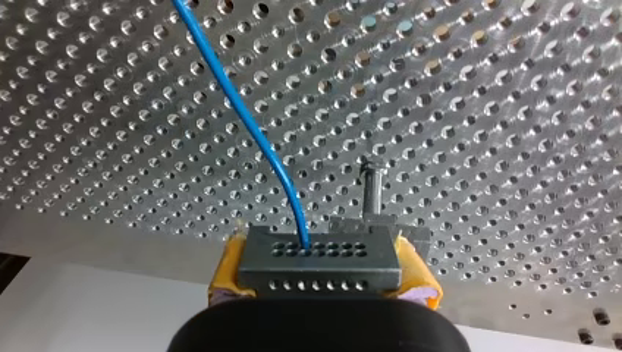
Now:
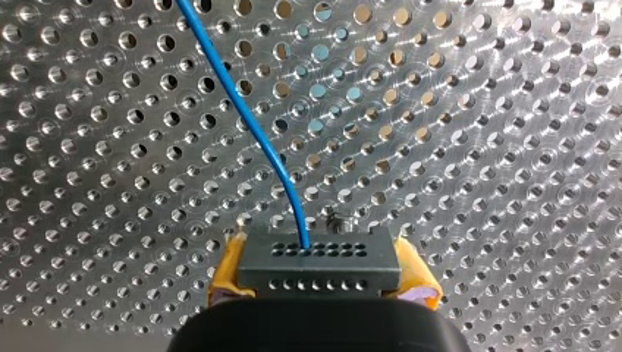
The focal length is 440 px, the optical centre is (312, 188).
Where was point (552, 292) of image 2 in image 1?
[555, 241]
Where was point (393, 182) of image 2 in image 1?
[424, 140]
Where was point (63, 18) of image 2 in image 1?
out of view
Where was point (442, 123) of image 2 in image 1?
[476, 94]
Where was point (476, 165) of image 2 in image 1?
[503, 132]
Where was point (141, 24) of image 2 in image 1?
out of view
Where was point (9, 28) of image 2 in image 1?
out of view
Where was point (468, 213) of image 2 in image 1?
[489, 172]
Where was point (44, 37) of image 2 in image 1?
out of view
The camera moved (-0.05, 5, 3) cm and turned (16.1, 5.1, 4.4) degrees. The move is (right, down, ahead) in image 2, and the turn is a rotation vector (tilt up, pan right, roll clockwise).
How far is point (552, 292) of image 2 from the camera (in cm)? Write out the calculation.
In image 1: (555, 241)
Lens distortion: small
With the camera's turn undone = (555, 241) rotated by (-16.1, -5.1, -4.4) degrees = (529, 350)
Parallax in y = 350 - 292 = 58 px
Pixels from centre = 350 - 188 = 162 px
Depth = (focal length · move down - pixels from centre · move ahead) / parallax = (440 · 5 - 162 · 3) / 58 = (2200 - 486) / 58 = 1714 / 58 = 29.6 cm
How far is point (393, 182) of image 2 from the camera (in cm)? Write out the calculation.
In image 1: (424, 140)
Lens distortion: small
With the camera's turn undone = (424, 140) rotated by (-16.1, -5.1, -4.4) degrees = (384, 257)
Parallax in y = 257 - 182 = 75 px
Pixels from centre = 257 - 188 = 69 px
Depth = (focal length · move down - pixels from centre · move ahead) / parallax = (440 · 5 - 69 · 3) / 75 = (2200 - 207) / 75 = 1993 / 75 = 26.6 cm
